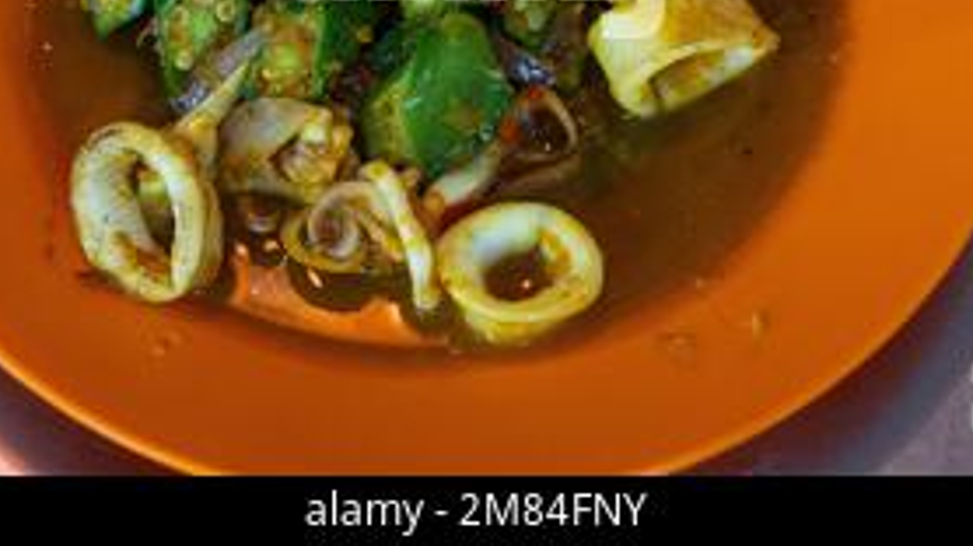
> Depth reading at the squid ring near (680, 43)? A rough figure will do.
547 millimetres
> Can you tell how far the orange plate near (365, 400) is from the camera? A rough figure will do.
511 millimetres
